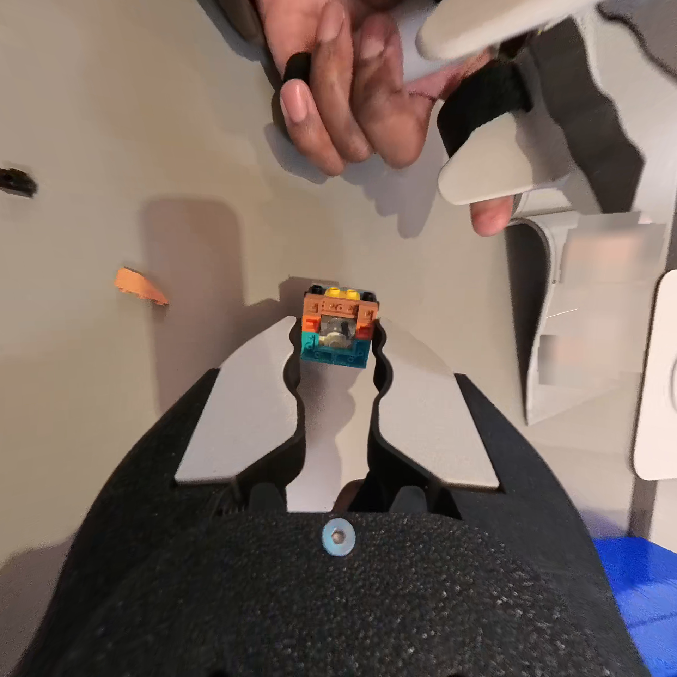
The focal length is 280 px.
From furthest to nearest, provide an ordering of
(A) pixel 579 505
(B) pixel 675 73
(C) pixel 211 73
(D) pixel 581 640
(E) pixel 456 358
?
(A) pixel 579 505, (E) pixel 456 358, (C) pixel 211 73, (B) pixel 675 73, (D) pixel 581 640

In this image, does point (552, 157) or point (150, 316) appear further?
point (150, 316)

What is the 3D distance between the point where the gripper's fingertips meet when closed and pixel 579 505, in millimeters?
319

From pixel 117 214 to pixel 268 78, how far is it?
11.5 centimetres

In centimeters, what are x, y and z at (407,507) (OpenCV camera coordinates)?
(1.4, 3.4, 5.8)

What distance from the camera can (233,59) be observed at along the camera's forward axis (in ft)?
0.517

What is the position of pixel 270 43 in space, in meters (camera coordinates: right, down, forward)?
(-0.033, -0.145, 0.140)

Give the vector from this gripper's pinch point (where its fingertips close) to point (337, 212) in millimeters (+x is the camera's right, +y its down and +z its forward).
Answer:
(0, -72, 38)

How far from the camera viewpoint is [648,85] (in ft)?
0.907

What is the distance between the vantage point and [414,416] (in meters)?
0.078

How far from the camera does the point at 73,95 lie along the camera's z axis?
135 millimetres

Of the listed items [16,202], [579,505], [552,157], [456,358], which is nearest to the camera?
[552,157]

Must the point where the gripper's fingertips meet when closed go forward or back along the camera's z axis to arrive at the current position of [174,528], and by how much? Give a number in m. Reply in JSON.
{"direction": "back", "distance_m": 0.091}

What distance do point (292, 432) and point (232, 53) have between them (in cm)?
20.6

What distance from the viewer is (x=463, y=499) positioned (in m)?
0.060

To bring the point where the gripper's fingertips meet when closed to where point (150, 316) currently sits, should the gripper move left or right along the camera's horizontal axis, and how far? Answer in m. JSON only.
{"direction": "left", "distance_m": 0.099}

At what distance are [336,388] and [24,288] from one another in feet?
0.545

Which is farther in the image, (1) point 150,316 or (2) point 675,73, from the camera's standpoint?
(1) point 150,316

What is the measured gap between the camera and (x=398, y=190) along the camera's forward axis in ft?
0.641

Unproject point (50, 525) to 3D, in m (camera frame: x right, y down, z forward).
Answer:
(-0.143, 0.093, 0.141)

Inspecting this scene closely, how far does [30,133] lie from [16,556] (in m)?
0.200

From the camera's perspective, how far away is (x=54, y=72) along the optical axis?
0.133m

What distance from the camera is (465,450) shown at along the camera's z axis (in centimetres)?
7.0

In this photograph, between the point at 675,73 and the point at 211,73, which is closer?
the point at 675,73

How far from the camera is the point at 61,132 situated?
0.135 meters

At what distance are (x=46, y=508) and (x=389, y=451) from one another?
0.592ft

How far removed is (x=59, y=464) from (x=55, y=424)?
0.81 inches
